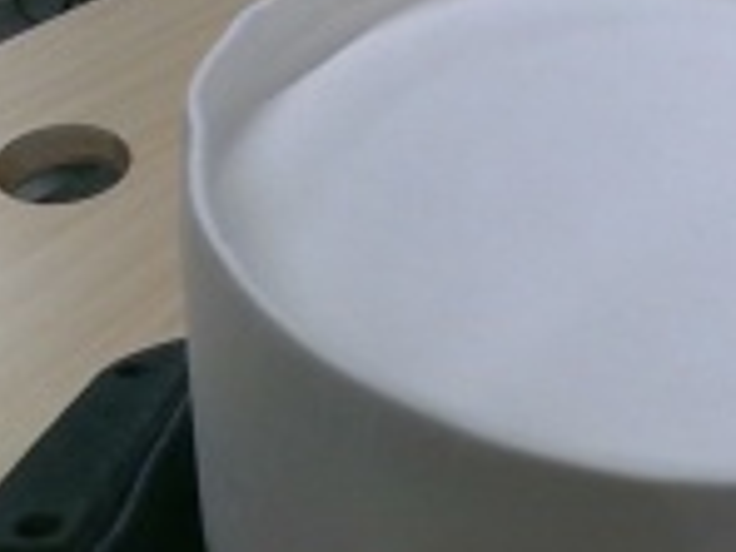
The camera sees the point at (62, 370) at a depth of 13 in.
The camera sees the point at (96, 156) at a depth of 16 in.
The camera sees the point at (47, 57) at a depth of 18 in.
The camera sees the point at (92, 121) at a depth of 17 in.
